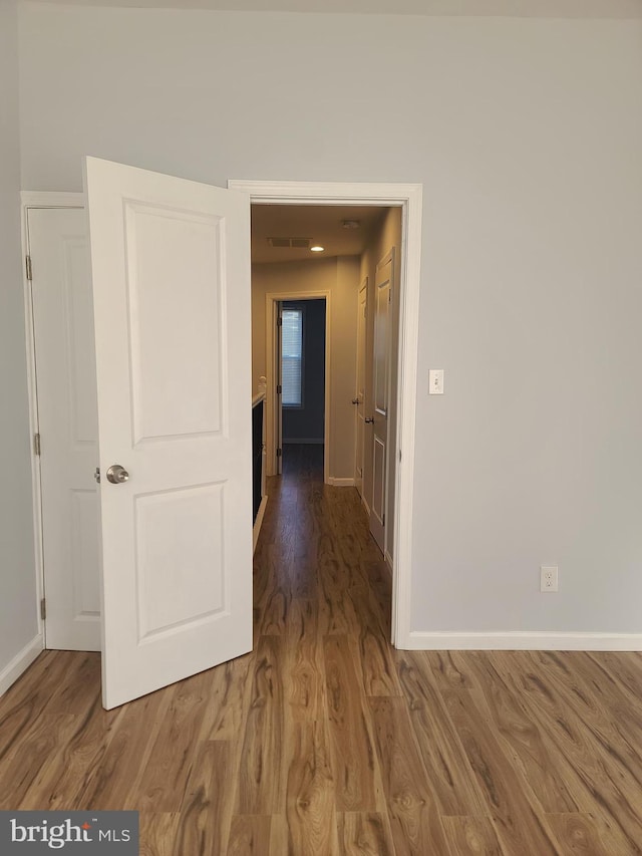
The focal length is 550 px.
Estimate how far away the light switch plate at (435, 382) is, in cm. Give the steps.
Opposite edges: (436, 369), (436, 395)
True span ≈ 12.0 cm
Span in pixels = 395 - 369 = 26 px
Depth = focal length × true span / span in pixels = 550 × 12.0 / 26 = 253.8 cm
